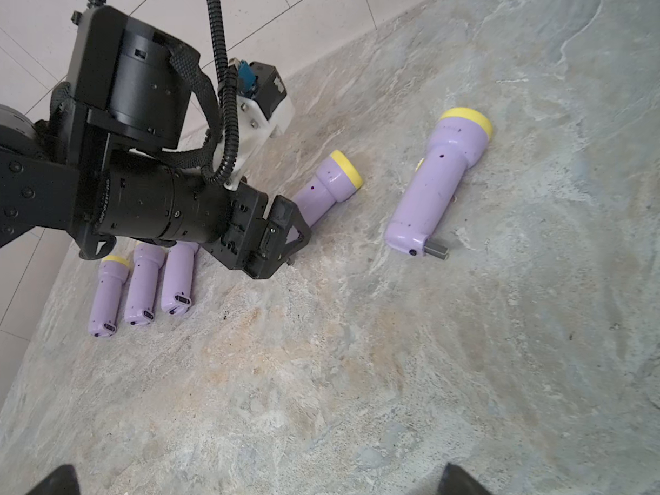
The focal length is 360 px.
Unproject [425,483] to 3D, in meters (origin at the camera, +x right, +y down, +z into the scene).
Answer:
(0.063, 0.153, 0.260)

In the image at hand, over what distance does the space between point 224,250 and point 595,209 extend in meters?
0.277

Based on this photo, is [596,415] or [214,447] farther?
[214,447]

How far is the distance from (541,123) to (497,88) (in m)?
0.063

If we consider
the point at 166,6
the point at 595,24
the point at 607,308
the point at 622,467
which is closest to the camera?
the point at 622,467

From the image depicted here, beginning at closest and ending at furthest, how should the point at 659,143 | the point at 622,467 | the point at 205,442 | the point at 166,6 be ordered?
the point at 622,467
the point at 659,143
the point at 205,442
the point at 166,6

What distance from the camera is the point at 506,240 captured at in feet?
1.062

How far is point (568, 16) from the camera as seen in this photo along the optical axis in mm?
408

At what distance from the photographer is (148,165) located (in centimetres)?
23.1

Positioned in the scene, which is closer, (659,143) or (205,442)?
(659,143)

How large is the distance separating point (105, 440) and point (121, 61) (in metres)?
0.417

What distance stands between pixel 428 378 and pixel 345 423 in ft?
0.243

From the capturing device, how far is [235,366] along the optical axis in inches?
14.59

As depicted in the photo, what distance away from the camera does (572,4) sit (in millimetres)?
414

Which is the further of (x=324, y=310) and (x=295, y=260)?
(x=295, y=260)

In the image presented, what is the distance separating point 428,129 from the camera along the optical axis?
1.356 feet

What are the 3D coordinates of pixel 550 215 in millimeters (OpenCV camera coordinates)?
(160, -20, 320)

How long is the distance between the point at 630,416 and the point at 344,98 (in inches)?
16.03

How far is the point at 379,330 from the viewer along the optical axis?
32.8cm

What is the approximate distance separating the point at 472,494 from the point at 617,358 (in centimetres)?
22.5

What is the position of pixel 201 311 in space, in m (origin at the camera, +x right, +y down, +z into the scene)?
(-0.163, 0.076, 0.431)

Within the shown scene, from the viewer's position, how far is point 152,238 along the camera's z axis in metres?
0.252

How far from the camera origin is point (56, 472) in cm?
7.3
